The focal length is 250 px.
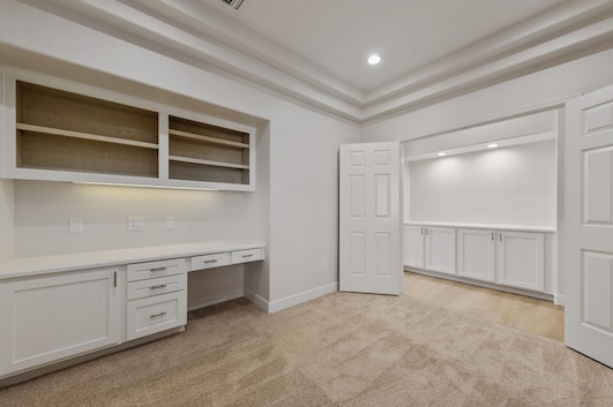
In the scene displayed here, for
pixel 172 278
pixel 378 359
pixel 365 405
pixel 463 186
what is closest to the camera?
pixel 365 405

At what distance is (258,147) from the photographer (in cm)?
319

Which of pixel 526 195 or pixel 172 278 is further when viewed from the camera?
pixel 526 195

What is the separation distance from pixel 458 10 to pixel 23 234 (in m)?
4.17

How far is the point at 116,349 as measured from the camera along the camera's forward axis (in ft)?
7.05

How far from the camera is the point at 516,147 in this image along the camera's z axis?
3963 millimetres

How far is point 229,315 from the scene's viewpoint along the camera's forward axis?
9.40ft

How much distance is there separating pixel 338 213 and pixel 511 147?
10.0 feet

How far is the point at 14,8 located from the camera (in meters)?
1.75

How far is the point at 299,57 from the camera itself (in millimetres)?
2924

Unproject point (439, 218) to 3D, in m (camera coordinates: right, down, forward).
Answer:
(2.63, 0.31, 4.86)

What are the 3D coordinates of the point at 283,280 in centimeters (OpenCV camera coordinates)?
(-28, 96, 308)

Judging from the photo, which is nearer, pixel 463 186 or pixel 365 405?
pixel 365 405

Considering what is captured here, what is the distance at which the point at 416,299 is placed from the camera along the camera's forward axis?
10.8 ft

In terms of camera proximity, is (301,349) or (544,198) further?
(544,198)

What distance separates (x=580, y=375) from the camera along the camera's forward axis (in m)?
1.76

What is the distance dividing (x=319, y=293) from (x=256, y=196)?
157 cm

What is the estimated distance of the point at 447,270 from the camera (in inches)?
164

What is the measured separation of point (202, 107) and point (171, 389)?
2.49 meters

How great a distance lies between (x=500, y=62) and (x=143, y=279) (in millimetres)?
4030

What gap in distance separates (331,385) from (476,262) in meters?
3.33

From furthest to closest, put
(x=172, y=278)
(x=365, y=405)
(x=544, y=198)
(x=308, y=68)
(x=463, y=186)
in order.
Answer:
1. (x=463, y=186)
2. (x=544, y=198)
3. (x=308, y=68)
4. (x=172, y=278)
5. (x=365, y=405)

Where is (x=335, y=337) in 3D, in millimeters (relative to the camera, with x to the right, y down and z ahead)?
(280, 1283, 2345)
